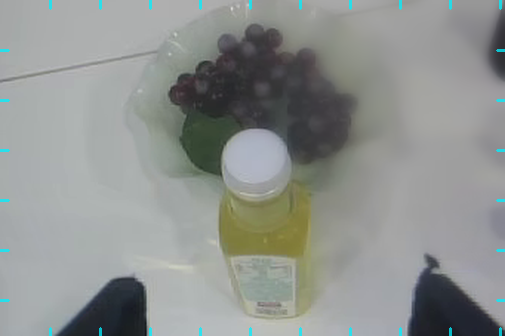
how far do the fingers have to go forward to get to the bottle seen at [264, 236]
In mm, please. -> Approximately 304 mm.
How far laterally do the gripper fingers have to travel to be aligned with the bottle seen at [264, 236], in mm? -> Left: 4 mm.
